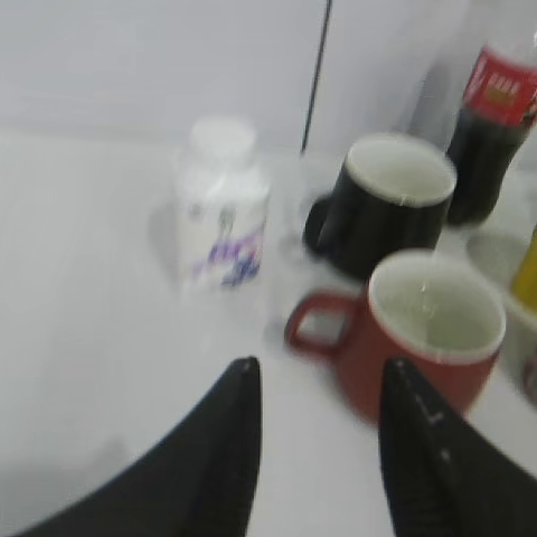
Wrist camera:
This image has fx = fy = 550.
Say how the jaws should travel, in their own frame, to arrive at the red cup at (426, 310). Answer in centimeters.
Move the gripper 7.1 centimeters right, 8.6 centimeters down and 21.4 centimeters forward.
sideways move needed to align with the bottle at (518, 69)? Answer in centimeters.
Best guess: 14.1 centimeters right.
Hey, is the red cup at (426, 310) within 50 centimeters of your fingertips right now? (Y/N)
Y
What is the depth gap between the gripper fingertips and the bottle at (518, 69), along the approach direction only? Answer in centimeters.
30.8 centimeters in the pointing direction.
